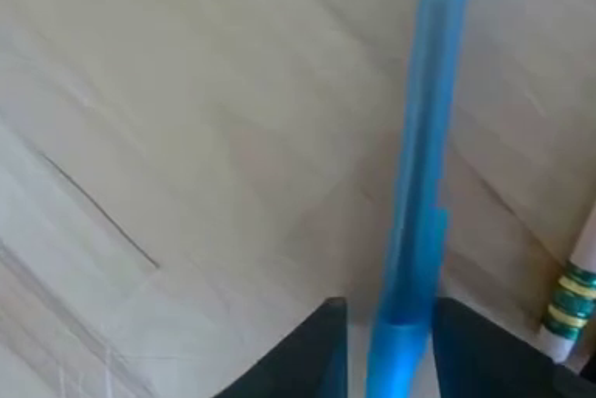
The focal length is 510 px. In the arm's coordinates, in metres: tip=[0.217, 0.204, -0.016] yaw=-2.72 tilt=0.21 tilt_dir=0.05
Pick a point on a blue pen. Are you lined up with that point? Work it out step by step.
Blue pen: pixel (408, 237)
Where the gripper would land: (401, 318)
Gap right in the picture ≈ 0.002 m
Gap up in the picture ≈ 0.021 m
Picture right, in the arm's axes = (cos(yaw), sin(yaw)) = (cos(-2.72), sin(-2.72)) = (-0.912, -0.409)
Picture up, in the arm's axes = (-sin(yaw), cos(yaw)) = (0.409, -0.912)
Move = gap right × picture right + gap up × picture up = 0.002 × (-0.912, -0.409) + 0.021 × (0.409, -0.912) = (0.007, -0.020) m
Target = tip + move = (0.217, 0.204) + (0.007, -0.020) = (0.224, 0.184) m
Length of the move = √(0.007² + (-0.020)²) = 0.021 m
Lined up (within 0.02 m)? 0.021 ≥ 0.02, so no
